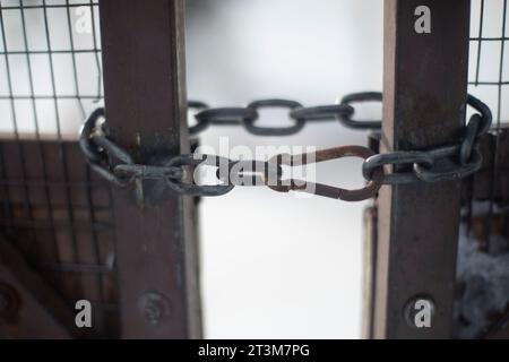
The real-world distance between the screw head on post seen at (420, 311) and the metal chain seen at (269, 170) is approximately 175 mm.
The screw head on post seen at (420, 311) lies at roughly 792 mm from the camera.
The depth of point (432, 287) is 789 mm.
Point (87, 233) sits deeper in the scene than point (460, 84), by 124 mm.
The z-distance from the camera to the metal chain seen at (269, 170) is 724 mm.
